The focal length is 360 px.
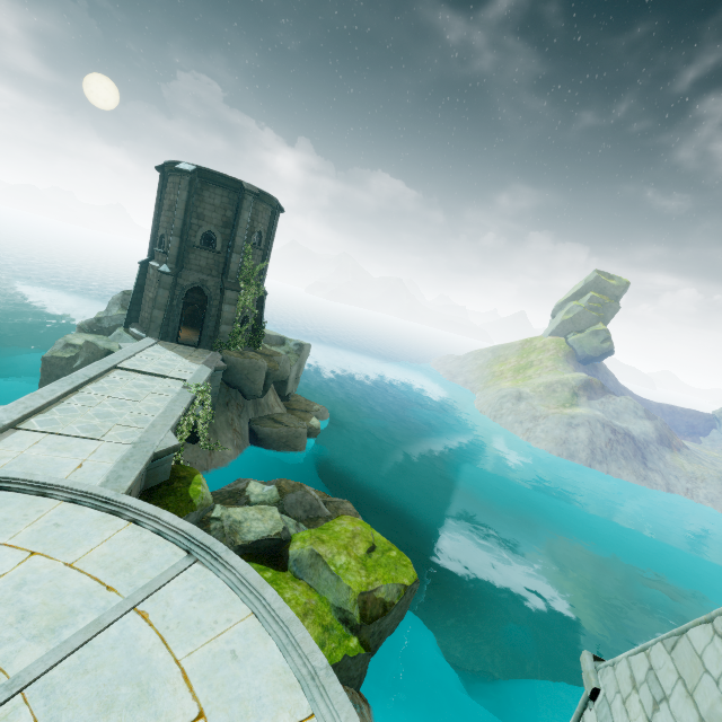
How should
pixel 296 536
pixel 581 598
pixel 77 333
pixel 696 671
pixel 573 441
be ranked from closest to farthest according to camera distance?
1. pixel 696 671
2. pixel 296 536
3. pixel 77 333
4. pixel 581 598
5. pixel 573 441

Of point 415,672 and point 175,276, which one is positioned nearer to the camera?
point 415,672

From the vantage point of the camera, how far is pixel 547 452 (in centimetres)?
3772

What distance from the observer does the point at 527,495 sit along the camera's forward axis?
33.8 meters

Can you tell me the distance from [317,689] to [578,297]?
75.0 m

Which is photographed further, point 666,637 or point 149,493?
point 149,493

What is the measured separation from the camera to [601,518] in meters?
31.1

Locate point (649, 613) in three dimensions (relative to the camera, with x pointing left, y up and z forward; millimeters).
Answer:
(-19088, -16697, 23906)

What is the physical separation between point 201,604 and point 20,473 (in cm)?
499

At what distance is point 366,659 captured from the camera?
9.34 meters

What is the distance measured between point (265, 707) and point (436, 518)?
3104 centimetres

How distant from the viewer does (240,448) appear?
832 inches

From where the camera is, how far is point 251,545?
10578 mm

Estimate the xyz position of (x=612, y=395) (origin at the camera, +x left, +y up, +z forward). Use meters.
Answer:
(-31.90, -4.37, 45.88)

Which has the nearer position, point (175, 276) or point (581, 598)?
point (175, 276)

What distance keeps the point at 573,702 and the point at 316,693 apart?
48.3 feet

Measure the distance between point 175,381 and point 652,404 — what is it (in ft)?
241

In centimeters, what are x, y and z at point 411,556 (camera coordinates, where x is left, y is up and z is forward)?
(-359, -1400, 2581)

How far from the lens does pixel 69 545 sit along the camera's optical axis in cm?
640

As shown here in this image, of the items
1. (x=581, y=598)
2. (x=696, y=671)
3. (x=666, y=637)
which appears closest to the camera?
(x=696, y=671)

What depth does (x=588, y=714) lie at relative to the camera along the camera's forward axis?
4457 millimetres

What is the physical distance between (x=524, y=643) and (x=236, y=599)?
19.3 m

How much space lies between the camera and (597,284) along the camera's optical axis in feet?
213
